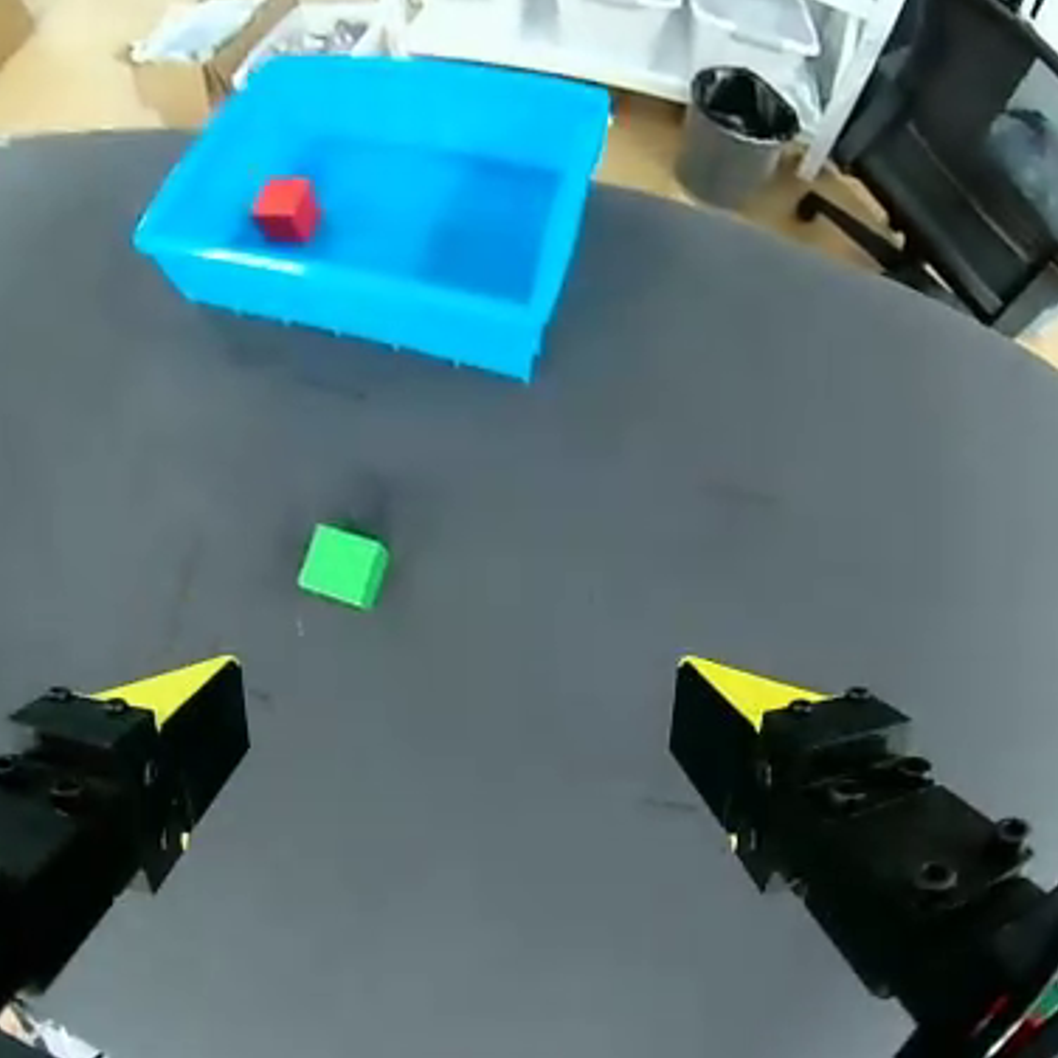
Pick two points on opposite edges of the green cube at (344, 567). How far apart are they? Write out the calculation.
Real size: about 3.1 cm
Edge pixels: (333, 599), (356, 533)
Size in the image = sqrt((356 - 333)^2 + (599 - 533)^2) = 70 px
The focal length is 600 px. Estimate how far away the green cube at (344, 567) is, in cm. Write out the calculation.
Depth = focal length * real size / size in the image = 600 * 3.1 / 70 = 26.6 cm
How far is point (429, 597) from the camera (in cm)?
27.3
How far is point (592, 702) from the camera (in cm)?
25.6
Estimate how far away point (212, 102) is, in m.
1.23
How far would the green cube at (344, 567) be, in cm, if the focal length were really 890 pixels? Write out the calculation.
Depth = focal length * real size / size in the image = 890 * 3.1 / 70 = 39.4 cm
